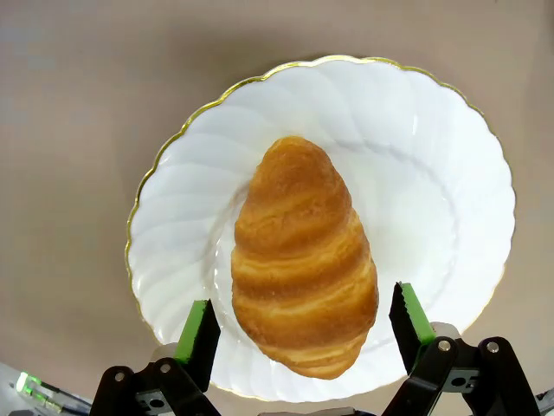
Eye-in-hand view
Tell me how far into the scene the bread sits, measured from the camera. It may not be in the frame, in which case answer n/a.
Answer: The depth is 118 millimetres.
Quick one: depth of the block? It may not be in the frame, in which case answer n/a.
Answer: n/a
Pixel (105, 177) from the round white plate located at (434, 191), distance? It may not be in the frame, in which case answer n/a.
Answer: Somewhere around 163 millimetres.
